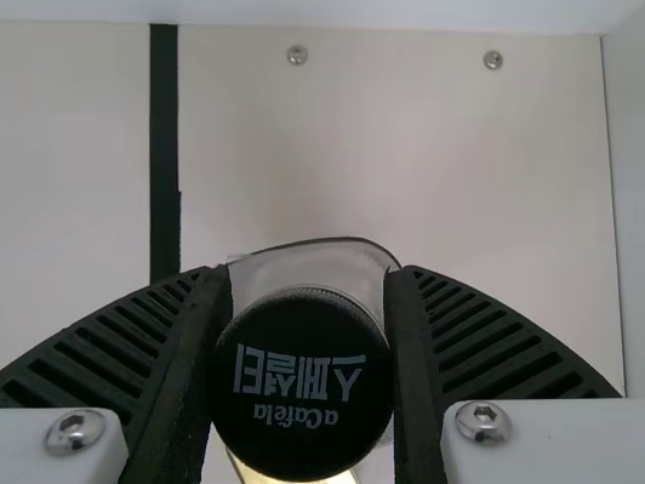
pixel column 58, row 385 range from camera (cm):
8
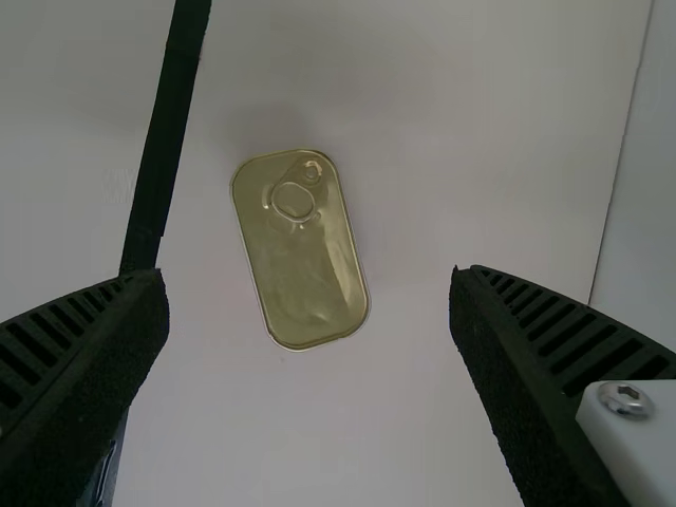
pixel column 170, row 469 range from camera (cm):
25
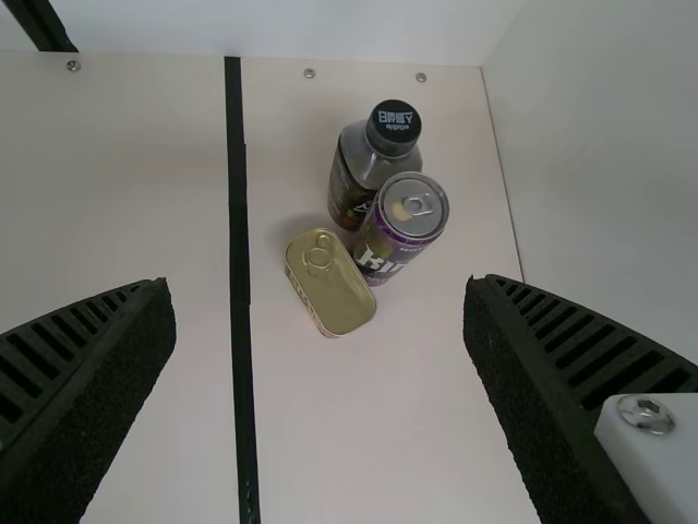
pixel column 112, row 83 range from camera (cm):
46
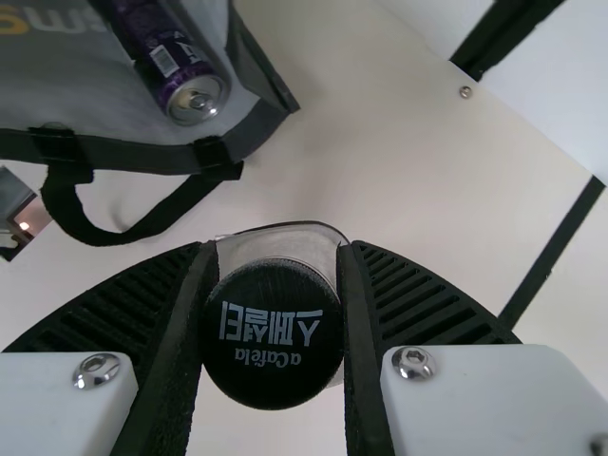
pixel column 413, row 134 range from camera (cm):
38
